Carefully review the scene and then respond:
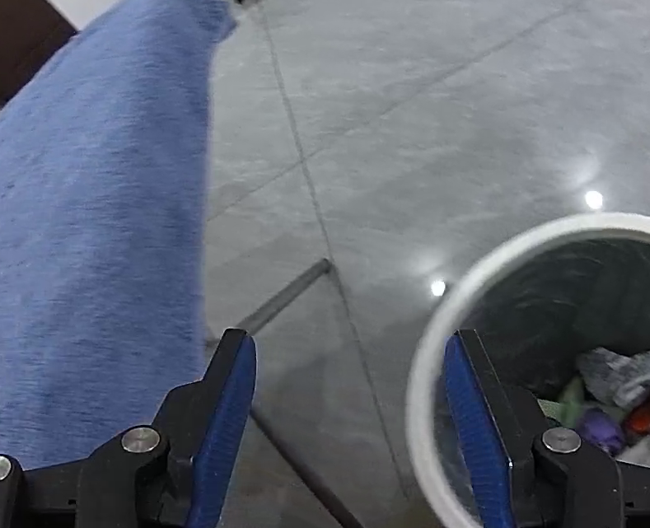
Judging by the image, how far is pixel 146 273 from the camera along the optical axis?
0.240 metres

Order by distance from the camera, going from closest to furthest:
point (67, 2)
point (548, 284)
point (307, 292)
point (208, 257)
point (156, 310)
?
point (156, 310) → point (548, 284) → point (307, 292) → point (208, 257) → point (67, 2)

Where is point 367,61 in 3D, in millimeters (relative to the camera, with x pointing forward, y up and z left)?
(952, 401, -82)

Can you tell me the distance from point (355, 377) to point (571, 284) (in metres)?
0.351

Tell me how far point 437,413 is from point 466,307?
0.247ft

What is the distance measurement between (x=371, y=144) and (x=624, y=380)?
582 millimetres

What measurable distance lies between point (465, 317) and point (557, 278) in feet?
0.268

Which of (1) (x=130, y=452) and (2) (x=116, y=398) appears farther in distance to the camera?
(2) (x=116, y=398)

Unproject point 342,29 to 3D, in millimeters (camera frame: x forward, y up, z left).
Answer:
(1060, 527, -36)

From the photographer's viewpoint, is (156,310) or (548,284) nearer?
(156,310)

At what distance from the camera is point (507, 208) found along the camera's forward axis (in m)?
0.645

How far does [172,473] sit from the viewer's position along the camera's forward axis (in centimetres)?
7.6

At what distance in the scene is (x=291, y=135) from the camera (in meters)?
0.960

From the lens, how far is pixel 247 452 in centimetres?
67.8

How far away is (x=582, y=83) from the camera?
0.664 m

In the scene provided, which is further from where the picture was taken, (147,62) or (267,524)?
(267,524)

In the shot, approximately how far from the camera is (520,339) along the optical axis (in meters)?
0.403

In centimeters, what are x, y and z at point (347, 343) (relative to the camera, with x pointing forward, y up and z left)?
(68.3, -10.7, -3.0)

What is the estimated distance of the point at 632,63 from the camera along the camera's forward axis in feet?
2.066

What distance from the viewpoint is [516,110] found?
2.325 ft

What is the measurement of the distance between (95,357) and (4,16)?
105.30 inches

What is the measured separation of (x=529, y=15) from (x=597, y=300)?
656 millimetres

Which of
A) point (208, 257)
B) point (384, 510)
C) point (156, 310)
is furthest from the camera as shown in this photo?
point (208, 257)
